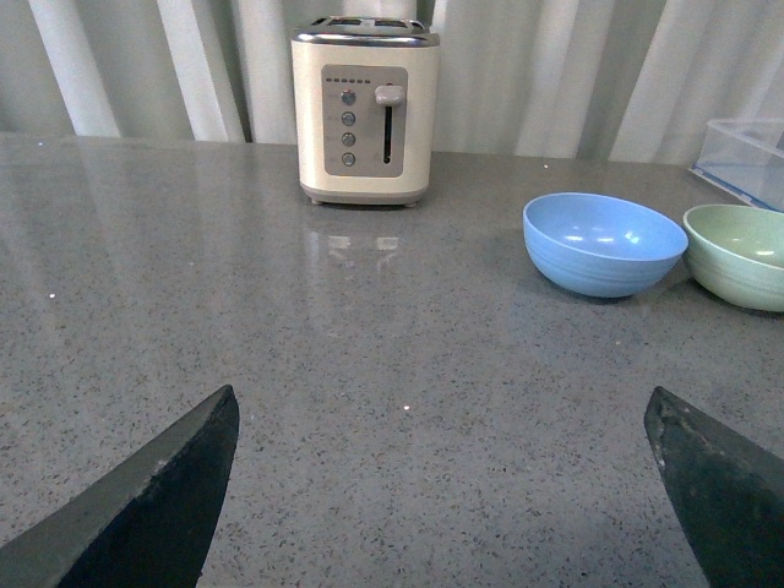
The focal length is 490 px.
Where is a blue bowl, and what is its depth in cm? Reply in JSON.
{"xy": [605, 232], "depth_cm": 47.1}
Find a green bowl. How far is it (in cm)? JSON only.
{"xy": [733, 256], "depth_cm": 38.1}
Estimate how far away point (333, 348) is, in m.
0.348
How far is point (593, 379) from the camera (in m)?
0.332
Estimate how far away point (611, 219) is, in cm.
46.8
